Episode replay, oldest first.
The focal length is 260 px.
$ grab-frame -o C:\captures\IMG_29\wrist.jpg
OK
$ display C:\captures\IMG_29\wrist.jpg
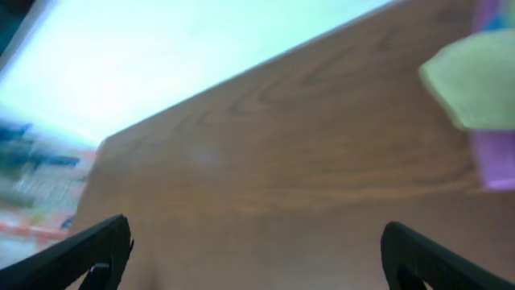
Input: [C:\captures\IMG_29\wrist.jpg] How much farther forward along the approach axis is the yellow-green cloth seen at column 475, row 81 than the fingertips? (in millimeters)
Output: 245 mm
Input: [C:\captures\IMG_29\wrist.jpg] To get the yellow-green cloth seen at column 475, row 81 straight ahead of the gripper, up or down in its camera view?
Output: Up
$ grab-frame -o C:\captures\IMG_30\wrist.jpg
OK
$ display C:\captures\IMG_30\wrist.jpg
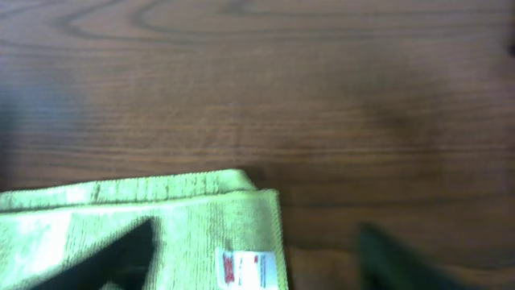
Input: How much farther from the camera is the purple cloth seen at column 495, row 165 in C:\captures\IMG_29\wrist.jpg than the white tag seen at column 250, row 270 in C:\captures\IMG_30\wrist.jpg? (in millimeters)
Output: 107 mm
